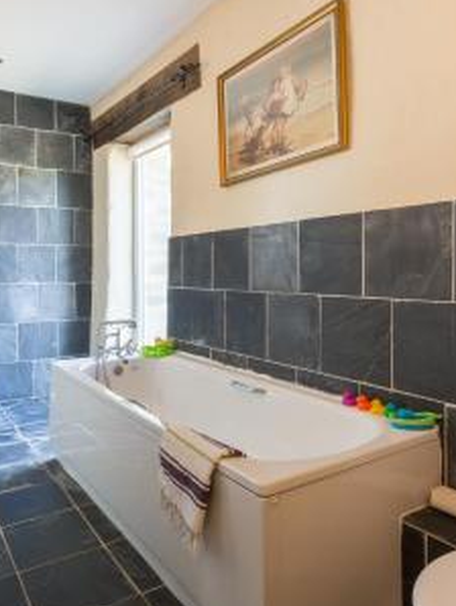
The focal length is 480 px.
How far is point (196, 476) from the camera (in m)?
1.445
